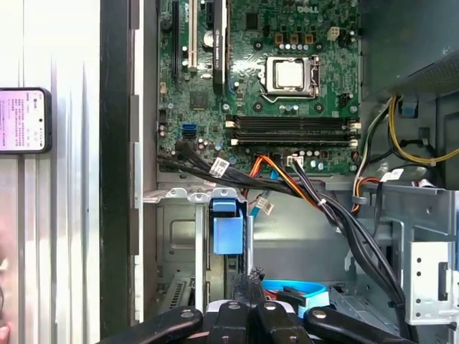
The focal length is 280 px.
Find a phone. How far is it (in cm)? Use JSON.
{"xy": [26, 125], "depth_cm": 34.0}
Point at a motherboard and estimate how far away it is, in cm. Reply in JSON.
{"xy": [259, 74], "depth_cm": 34.4}
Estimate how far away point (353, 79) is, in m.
0.35
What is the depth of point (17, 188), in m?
0.35
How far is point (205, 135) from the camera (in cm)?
34.4
